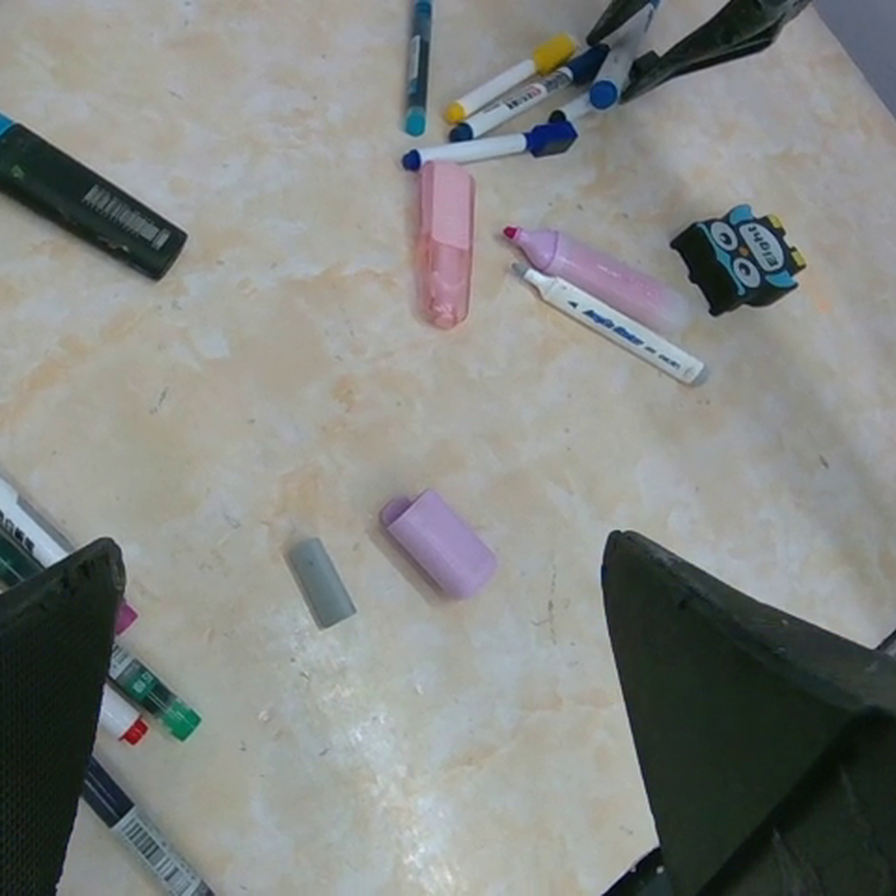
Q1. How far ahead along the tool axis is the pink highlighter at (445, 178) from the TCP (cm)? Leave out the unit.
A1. 25.3

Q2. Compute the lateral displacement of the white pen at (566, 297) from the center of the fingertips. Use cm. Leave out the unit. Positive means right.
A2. 9.3

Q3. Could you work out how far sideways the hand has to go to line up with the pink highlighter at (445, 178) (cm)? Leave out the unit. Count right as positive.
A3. 3.5

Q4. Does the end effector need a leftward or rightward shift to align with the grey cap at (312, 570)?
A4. left

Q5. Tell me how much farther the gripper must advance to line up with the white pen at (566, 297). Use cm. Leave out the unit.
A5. 21.7

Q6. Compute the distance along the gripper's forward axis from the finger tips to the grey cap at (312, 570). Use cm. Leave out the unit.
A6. 6.9

